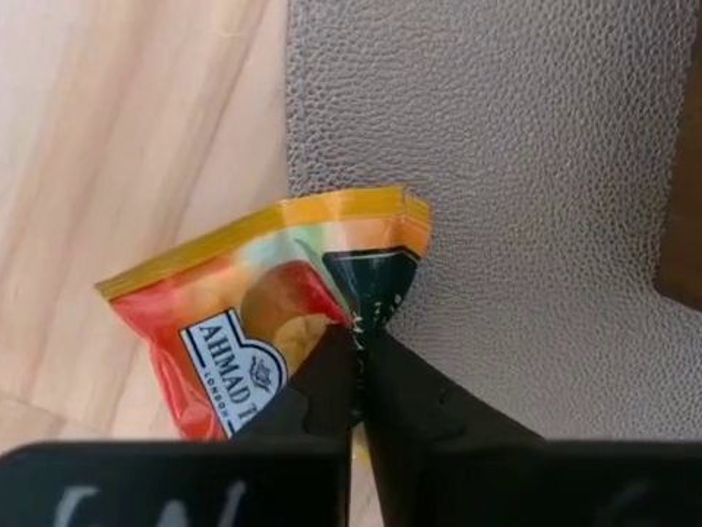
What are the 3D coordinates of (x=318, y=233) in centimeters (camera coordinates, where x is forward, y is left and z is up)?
(9.4, 0.7, 0.6)

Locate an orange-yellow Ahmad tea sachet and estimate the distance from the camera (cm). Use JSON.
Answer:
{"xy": [266, 316], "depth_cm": 9.8}

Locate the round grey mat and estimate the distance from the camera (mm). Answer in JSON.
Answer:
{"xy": [502, 174], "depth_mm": 103}

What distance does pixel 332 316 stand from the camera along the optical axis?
3.85 inches

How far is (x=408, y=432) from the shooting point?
0.07 m

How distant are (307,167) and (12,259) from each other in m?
0.07

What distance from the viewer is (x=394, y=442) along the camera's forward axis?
7.5cm

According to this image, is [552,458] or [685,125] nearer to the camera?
[552,458]

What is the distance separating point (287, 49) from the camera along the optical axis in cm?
9.1

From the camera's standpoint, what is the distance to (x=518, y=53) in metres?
0.10

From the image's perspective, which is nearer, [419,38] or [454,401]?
[454,401]

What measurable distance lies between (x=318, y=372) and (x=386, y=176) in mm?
44

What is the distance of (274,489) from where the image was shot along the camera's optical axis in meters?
0.03

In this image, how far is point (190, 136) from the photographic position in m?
0.09

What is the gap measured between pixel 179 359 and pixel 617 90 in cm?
10.7

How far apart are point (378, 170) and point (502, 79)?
3.1 cm

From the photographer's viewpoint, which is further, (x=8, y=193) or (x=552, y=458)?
(x=8, y=193)

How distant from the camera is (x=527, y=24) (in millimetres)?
96

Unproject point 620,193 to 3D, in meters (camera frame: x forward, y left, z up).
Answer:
(0.107, -0.058, 0.015)
